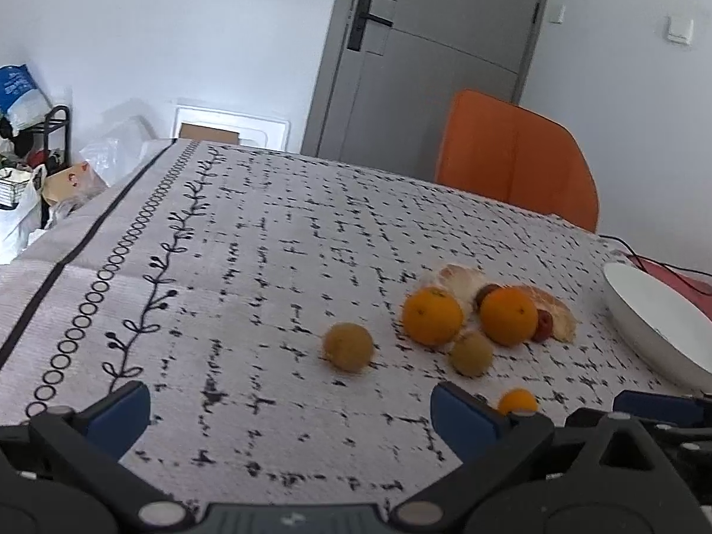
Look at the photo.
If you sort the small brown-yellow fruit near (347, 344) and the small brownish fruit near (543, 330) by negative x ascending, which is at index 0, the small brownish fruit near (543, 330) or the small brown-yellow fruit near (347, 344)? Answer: the small brownish fruit
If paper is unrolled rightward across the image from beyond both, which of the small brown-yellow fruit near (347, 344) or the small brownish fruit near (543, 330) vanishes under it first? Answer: the small brown-yellow fruit
